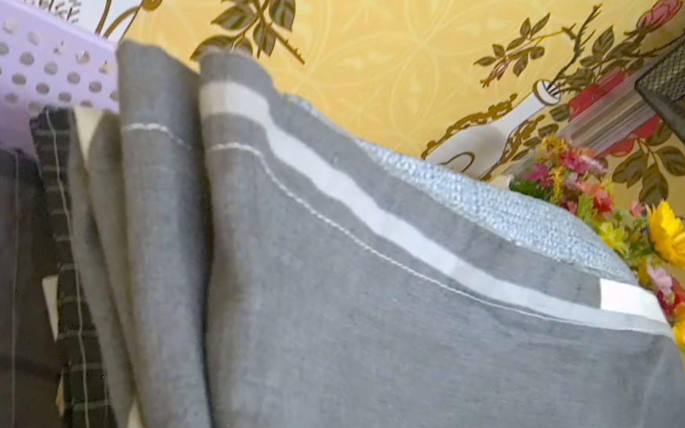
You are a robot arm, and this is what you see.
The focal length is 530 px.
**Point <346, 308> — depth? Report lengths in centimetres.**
13.4 cm, roughly.

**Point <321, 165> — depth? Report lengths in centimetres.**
Roughly 14.3 cm from the viewpoint.

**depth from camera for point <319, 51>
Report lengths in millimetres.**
Roughly 565 mm.

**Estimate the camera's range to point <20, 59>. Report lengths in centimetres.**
I'd say 29.8 cm.

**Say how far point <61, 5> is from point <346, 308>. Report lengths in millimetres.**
Close to 415 mm.

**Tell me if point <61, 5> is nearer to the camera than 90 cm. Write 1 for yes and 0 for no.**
1

